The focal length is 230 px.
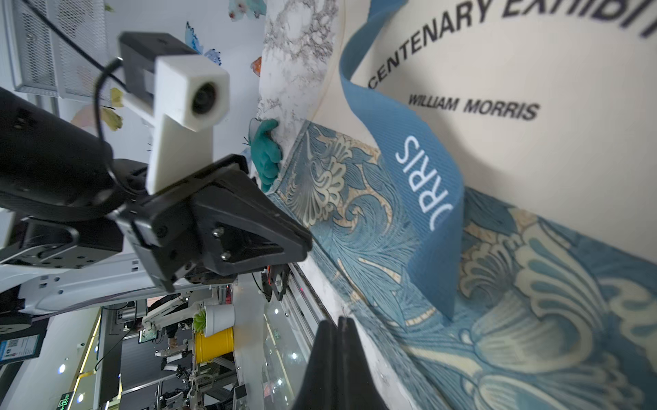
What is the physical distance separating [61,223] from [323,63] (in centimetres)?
30.7

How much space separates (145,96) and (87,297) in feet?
1.250

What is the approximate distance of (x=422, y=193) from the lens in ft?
0.395

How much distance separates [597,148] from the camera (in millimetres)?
83

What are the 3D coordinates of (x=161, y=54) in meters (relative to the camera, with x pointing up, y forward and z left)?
(0.064, 0.105, 0.077)

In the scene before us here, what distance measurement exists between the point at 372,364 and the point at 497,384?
0.404ft

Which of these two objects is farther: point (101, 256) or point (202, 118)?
point (101, 256)

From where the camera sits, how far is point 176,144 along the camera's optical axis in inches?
5.36

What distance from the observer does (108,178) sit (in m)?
0.166

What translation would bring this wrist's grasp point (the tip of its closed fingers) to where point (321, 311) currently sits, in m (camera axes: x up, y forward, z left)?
(-0.085, 0.217, 0.012)

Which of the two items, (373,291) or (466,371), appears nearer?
(466,371)

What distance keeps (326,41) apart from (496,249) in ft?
1.013

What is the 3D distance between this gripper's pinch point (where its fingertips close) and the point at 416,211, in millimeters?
72

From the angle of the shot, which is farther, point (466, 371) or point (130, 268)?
point (130, 268)

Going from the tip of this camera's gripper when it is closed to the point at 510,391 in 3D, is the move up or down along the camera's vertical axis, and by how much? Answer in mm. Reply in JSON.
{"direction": "down", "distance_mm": 29}

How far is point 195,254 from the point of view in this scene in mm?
159

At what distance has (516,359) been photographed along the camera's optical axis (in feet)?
0.338

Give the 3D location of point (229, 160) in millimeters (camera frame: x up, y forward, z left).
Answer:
(32, 179, 79)

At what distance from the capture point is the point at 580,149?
8.7 centimetres

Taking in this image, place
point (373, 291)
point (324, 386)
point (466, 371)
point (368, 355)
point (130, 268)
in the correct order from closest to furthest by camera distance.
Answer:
point (324, 386) → point (466, 371) → point (373, 291) → point (368, 355) → point (130, 268)

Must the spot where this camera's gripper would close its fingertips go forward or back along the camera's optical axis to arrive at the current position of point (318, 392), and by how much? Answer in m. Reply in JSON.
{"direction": "back", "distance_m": 0.036}

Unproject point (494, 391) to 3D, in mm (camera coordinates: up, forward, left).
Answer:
(-83, 109, -78)

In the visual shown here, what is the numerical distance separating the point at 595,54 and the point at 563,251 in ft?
0.230

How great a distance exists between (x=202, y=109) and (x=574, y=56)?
0.552ft

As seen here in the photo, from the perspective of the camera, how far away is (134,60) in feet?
0.348

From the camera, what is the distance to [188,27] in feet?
1.745

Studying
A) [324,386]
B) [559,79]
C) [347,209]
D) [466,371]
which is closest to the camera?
[324,386]
